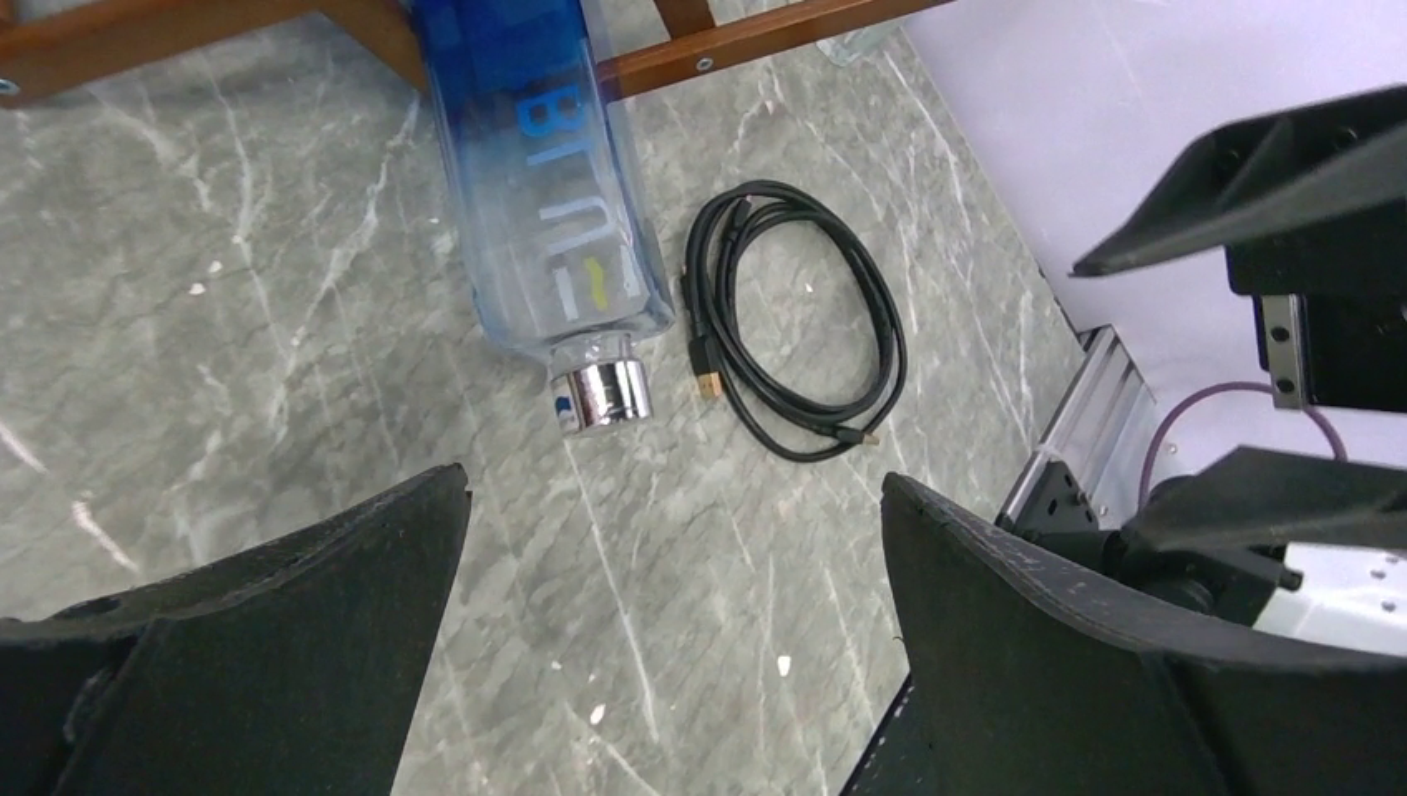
<question>More than 4 cm wide: is that true of the silver cap at 603,390? (yes/no)</question>
<answer>no</answer>
<question>What's the overall length of the silver cap at 603,390? Round it.</question>
<answer>about 3 cm</answer>
<question>Estimate the distance from the camera to the silver cap at 603,390. Round it.</question>
<answer>about 24 cm</answer>
